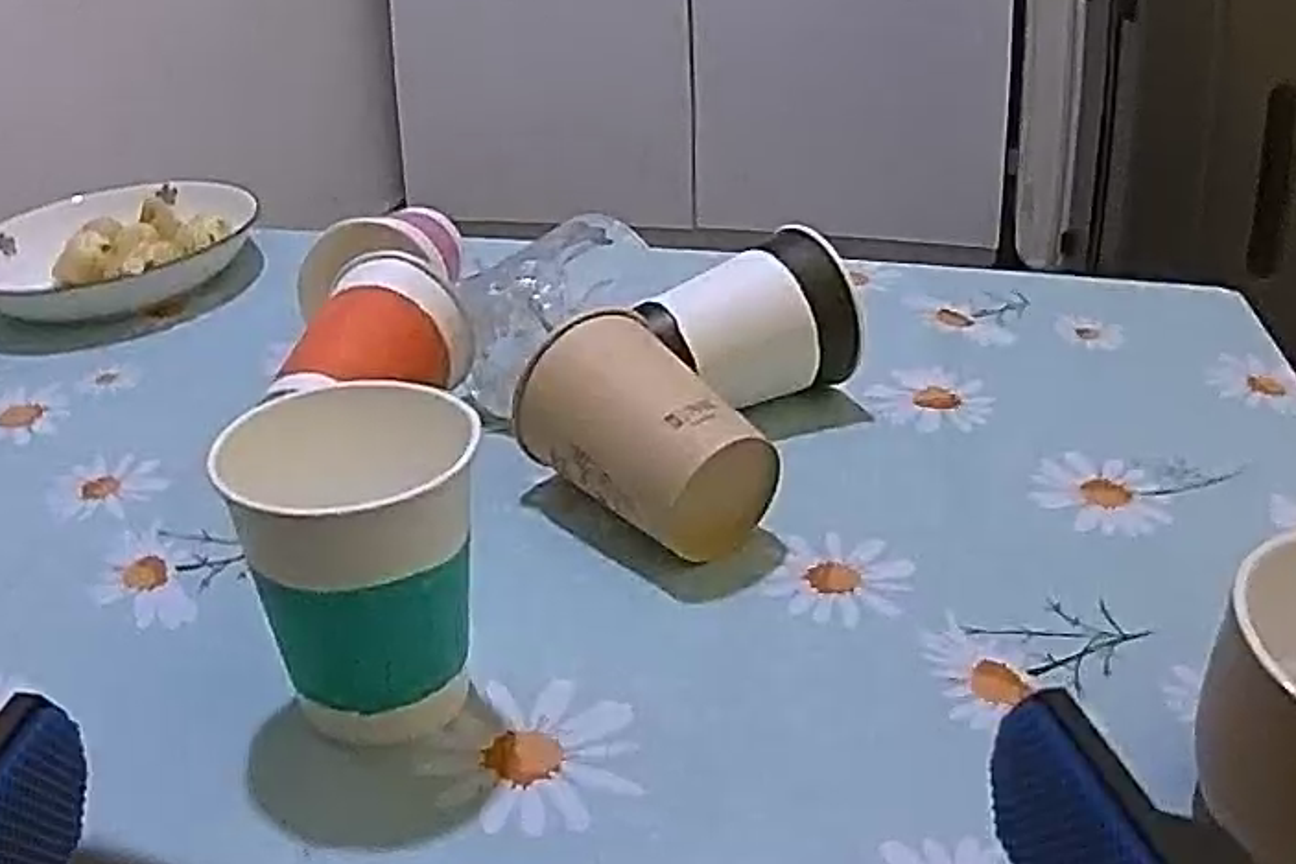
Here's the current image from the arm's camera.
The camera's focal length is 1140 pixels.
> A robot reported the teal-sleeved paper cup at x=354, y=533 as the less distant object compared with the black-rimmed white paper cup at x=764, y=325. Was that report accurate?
Yes
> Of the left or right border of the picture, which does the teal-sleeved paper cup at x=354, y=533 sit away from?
Right
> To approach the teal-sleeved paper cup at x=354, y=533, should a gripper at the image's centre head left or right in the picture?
Left
